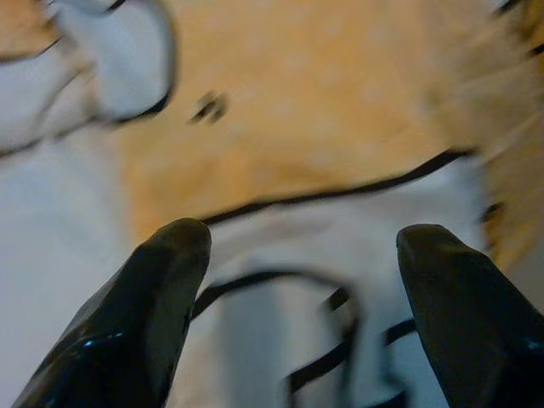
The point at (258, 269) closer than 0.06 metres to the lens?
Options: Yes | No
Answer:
No
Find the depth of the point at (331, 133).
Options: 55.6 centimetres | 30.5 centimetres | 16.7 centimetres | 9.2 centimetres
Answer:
16.7 centimetres
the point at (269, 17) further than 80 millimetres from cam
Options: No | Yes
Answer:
Yes
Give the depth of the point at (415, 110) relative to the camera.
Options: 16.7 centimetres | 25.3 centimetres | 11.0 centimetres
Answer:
16.7 centimetres
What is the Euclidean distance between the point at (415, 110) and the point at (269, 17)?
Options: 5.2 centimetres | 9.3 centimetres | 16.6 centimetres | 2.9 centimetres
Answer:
9.3 centimetres
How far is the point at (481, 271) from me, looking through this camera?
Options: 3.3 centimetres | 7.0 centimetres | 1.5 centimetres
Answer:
7.0 centimetres
